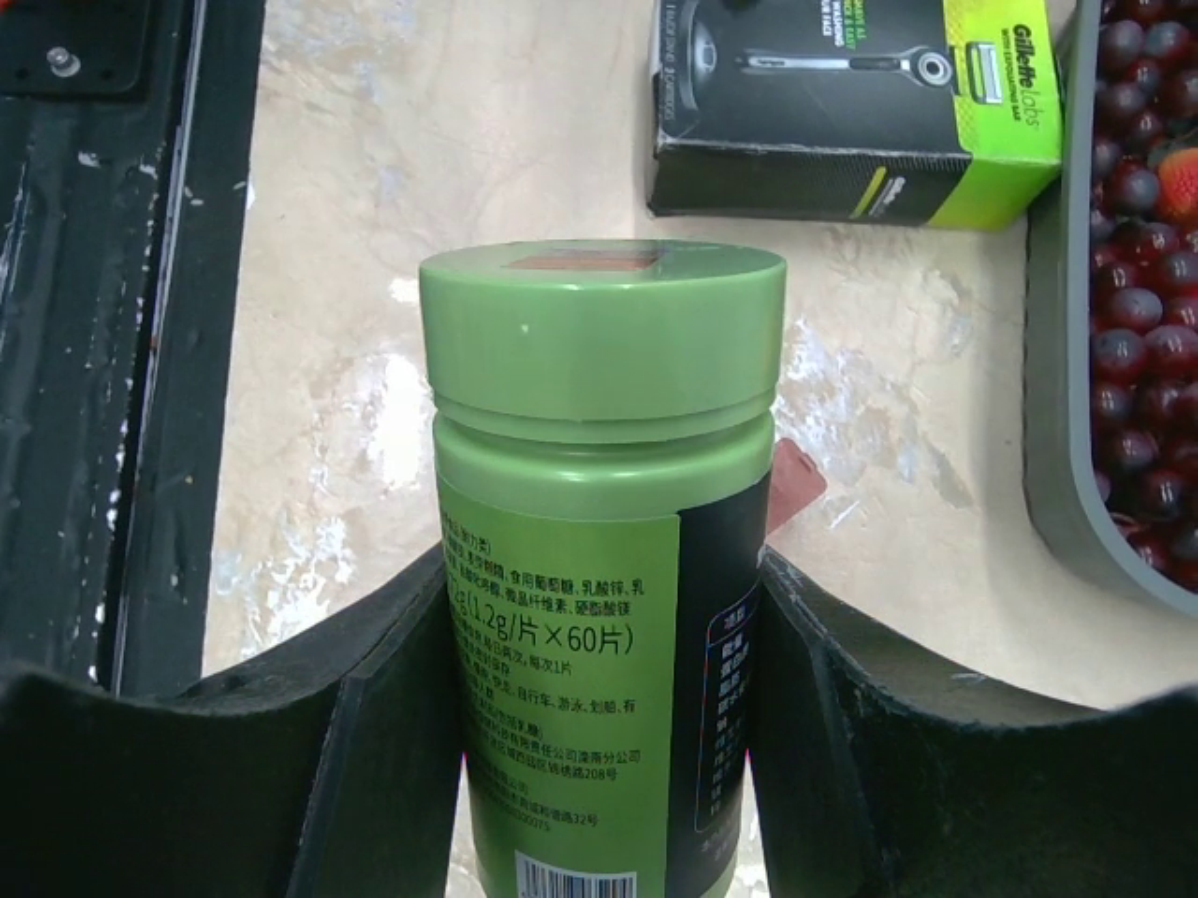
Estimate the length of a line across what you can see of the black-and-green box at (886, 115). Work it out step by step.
Physical span ≈ 18.2 cm
Opposite edges: (656, 115), (1060, 115)
Apparent span = 1060 - 656 = 404 px
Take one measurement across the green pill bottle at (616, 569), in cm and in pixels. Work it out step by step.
Physical span ≈ 4.3 cm
Opposite edges: (448, 569), (757, 569)
Apparent span = 757 - 448 = 309 px
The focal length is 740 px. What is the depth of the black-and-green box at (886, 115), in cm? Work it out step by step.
Distance from the camera = focal length × physical span / apparent span = 740 × 18.2 / 404 = 33.3 cm
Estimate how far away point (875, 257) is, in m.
0.36
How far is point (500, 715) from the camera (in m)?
0.10
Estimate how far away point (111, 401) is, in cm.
32.7
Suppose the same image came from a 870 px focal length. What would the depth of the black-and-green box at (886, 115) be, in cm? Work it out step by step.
Distance from the camera = focal length × physical span / apparent span = 870 × 18.2 / 404 = 39.2 cm
